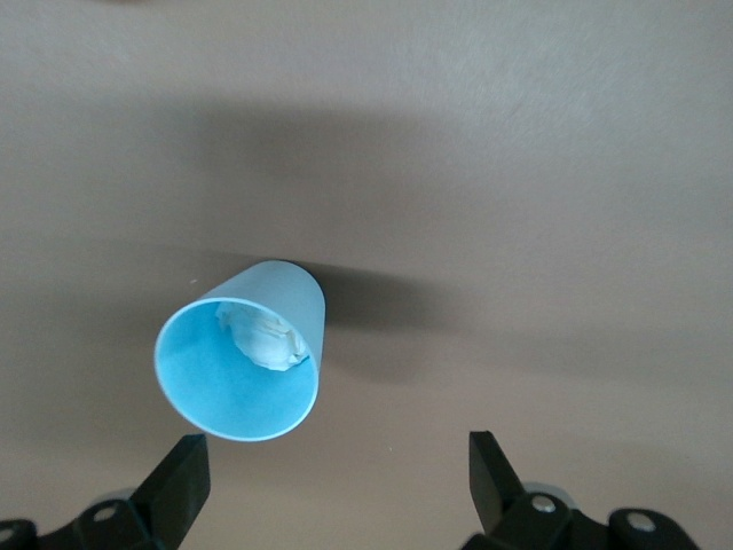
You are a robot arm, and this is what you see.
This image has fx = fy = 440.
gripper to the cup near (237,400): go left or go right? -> left
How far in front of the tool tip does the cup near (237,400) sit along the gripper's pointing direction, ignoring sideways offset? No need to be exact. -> approximately 8 cm
